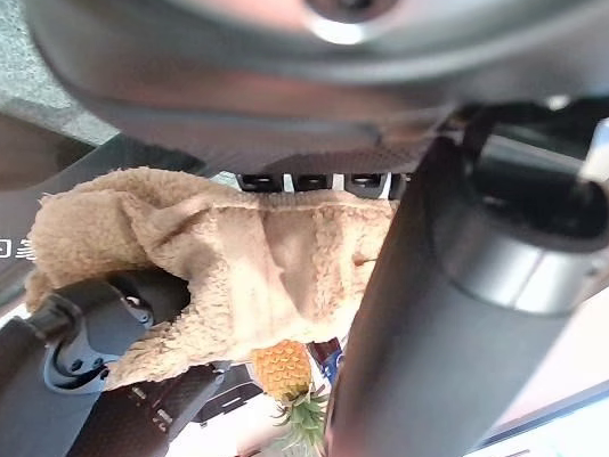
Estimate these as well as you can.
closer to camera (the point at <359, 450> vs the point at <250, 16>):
the point at <250, 16>
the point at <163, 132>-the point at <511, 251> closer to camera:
the point at <511, 251>
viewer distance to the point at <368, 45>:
5.2 centimetres
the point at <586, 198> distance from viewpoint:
5.2 centimetres
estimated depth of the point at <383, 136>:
6.8 centimetres
